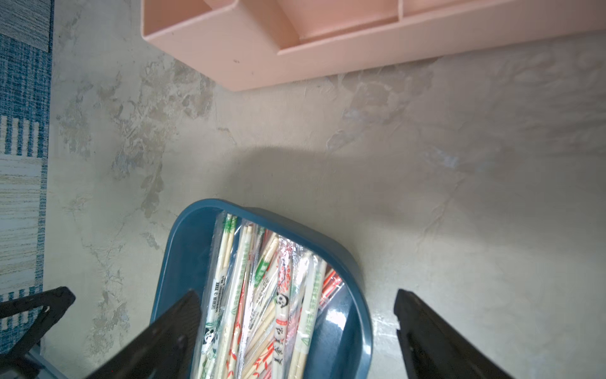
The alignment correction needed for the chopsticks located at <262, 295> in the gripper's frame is 3.5 centimetres to the left and 8.3 centimetres down.
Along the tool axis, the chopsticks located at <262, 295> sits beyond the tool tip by 7.2 centimetres.
